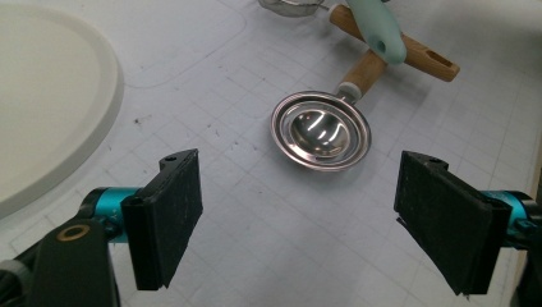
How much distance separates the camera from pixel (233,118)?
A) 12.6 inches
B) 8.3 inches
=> B
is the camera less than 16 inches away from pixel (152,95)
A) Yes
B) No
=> A
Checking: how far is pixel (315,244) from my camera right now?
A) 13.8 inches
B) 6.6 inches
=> B
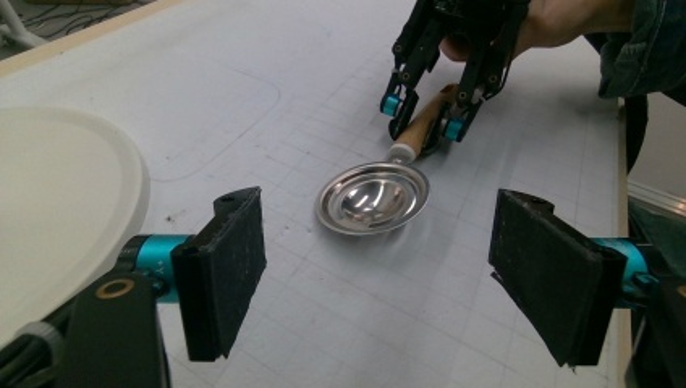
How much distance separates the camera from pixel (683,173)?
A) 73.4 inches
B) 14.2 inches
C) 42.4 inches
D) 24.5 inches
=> C
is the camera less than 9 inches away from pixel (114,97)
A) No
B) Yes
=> A
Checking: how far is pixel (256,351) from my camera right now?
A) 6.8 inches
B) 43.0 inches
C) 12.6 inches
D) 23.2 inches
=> A
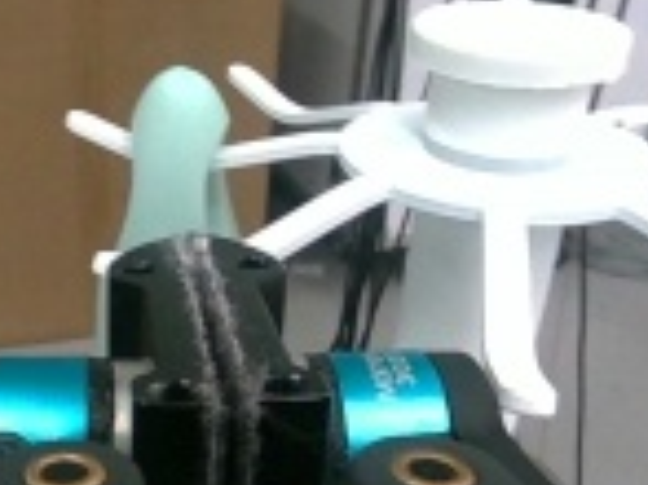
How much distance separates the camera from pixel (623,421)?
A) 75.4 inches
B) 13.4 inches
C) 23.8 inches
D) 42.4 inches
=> A
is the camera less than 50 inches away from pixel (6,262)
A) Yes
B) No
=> B
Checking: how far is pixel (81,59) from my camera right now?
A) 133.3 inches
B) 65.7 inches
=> B
